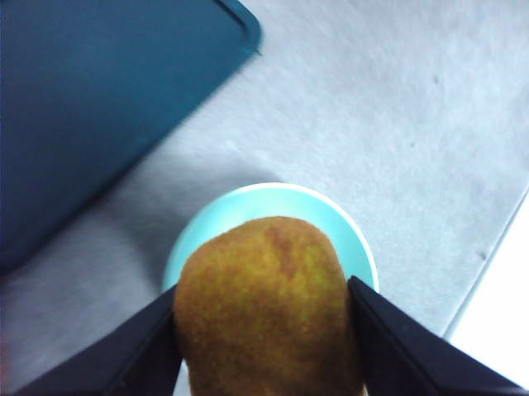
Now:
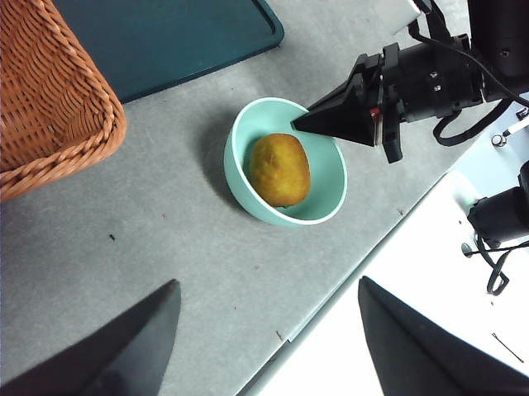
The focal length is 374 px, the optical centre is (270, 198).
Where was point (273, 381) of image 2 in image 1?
out of view
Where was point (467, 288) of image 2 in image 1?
out of view
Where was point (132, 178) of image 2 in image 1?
hidden
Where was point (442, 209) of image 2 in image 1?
out of view
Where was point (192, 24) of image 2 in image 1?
[121, 75]
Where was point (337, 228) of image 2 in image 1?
hidden
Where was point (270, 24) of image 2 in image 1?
[239, 23]
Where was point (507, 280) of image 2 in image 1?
out of view
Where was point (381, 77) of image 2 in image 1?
moved
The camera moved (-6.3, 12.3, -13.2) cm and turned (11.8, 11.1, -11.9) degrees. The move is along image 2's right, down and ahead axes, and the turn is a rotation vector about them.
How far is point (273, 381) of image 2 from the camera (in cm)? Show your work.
Match in image 1: out of view, so can't triangulate
Estimated depth ≈ 30.2 cm
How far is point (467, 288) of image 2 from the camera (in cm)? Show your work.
Match in image 1: out of view, so can't triangulate
Estimated depth ≈ 44.8 cm
